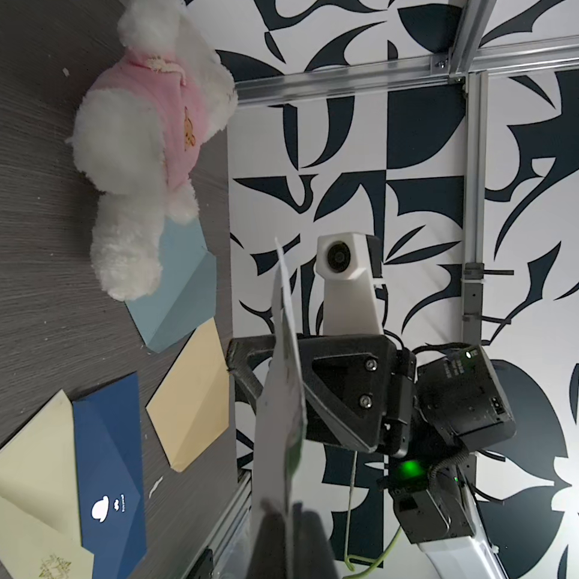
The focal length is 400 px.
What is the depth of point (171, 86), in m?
0.377
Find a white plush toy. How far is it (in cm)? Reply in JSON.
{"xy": [131, 141], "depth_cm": 29.5}
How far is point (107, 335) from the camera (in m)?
0.440
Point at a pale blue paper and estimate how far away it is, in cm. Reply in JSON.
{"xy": [167, 314], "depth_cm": 55.2}
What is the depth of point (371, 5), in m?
0.546
